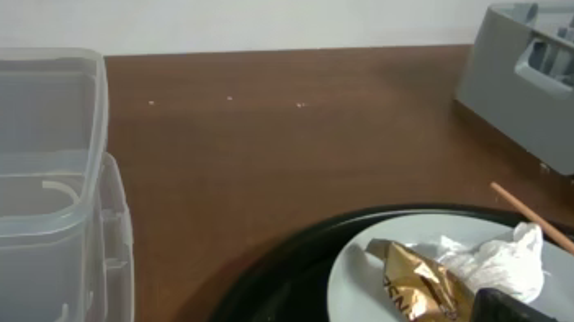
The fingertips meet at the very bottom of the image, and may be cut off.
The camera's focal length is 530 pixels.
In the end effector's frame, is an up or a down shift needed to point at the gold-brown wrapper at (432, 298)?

down

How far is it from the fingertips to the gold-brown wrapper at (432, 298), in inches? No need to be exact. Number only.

10

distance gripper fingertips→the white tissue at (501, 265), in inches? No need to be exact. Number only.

11

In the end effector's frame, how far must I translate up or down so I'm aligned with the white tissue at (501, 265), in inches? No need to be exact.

5 down

